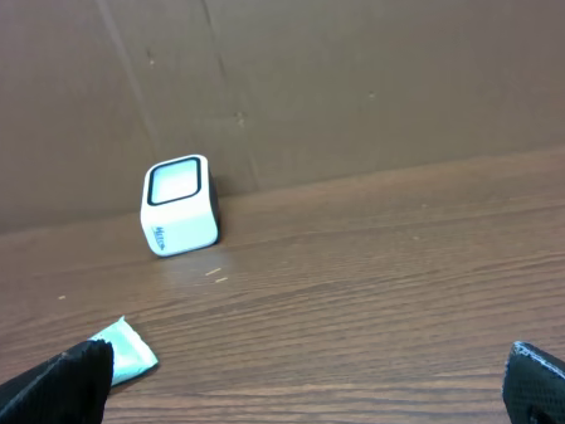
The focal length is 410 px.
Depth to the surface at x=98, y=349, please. 0.094 metres
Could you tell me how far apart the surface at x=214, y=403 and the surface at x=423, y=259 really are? 0.232 metres
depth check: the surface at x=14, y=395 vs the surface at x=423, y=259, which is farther the surface at x=423, y=259
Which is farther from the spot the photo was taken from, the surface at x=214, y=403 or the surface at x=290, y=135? the surface at x=290, y=135
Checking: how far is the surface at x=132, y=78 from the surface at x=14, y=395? 0.601 metres
